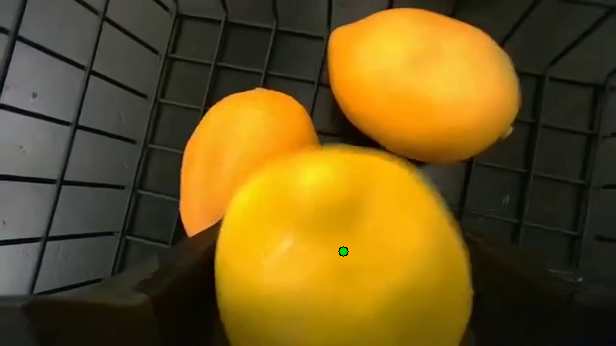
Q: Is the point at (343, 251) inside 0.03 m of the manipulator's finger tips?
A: nope
